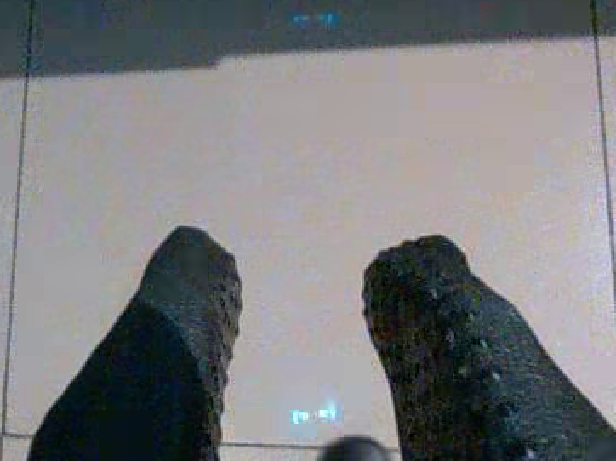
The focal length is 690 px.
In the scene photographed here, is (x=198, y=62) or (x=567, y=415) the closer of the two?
(x=567, y=415)

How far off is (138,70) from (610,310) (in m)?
0.498

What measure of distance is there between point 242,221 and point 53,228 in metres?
0.188

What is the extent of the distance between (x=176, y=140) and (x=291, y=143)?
114 mm

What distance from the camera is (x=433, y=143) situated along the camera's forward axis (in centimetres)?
65.0

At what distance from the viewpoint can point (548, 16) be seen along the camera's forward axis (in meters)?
0.662

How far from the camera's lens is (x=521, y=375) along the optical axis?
0.224ft

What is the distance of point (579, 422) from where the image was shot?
0.217 feet

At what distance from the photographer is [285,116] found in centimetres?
65.9

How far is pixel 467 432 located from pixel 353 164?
589 millimetres

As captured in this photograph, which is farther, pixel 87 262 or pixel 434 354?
pixel 87 262

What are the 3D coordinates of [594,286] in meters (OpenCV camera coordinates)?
(0.254, 0.049, 0.623)

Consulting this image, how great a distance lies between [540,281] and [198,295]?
1.935 ft

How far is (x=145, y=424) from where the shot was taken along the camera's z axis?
61mm

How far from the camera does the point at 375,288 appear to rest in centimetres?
10.1

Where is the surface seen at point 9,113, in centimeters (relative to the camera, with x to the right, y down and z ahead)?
(-30.7, -12.1, 66.9)

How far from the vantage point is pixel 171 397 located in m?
0.064

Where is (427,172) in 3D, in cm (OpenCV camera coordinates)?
(11.1, -5.5, 64.6)

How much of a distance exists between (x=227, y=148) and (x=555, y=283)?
328 millimetres

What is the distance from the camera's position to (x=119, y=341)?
2.81 inches
